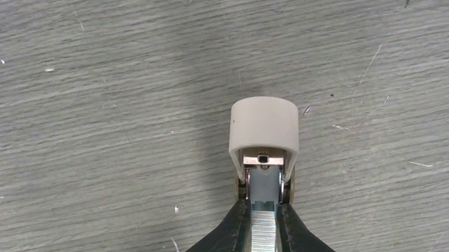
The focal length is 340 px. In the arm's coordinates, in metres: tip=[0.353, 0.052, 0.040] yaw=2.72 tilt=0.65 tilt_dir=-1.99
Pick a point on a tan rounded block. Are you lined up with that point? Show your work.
Tan rounded block: at (262, 127)
Going straight down, the gripper lands at: (264, 210)
Error right in the image ≈ 0.000 m
Error up in the image ≈ 0.041 m
Image right, in the arm's axes = (cos(yaw), sin(yaw)) = (cos(2.72), sin(2.72)) = (-0.912, 0.409)
Image up, in the arm's axes = (-sin(yaw), cos(yaw)) = (-0.409, -0.912)
Move = error right × image right + error up × image up = 0.000 × (-0.912, 0.409) + 0.041 × (-0.409, -0.912) = (-0.017, -0.037) m
Target = tip + move = (0.353, 0.052) + (-0.017, -0.037) = (0.336, 0.015) m
Length of the move = √((-0.017)² + (-0.037)²) = 0.041 m
Lined up (within 0.02 m)? 0.041 ≥ 0.02, so no
